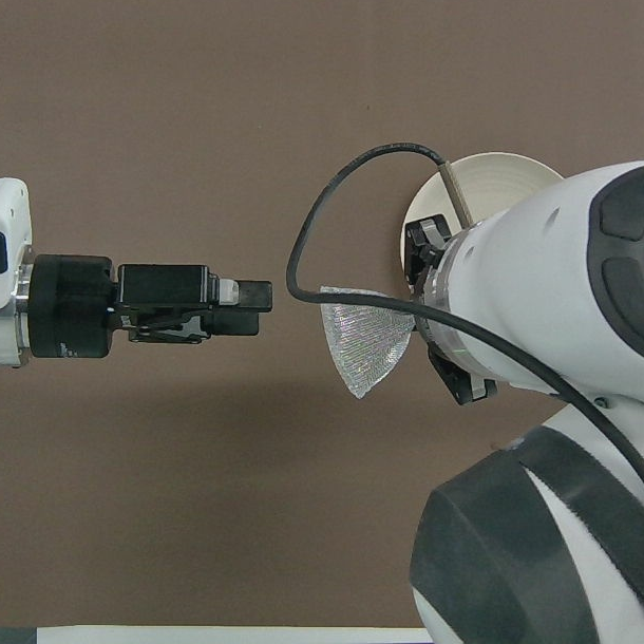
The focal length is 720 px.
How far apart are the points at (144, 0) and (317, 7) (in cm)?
21.3
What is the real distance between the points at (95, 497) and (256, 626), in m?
0.233
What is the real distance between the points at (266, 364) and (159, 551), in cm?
24.0
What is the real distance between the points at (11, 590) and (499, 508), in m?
0.757
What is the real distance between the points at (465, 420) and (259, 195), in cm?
36.0
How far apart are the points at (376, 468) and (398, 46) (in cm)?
50.6
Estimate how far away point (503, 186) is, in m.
0.864
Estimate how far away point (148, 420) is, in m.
0.841
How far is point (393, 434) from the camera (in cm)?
83.9
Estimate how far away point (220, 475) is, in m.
0.832
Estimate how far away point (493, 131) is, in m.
0.878
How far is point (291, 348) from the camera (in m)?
0.845
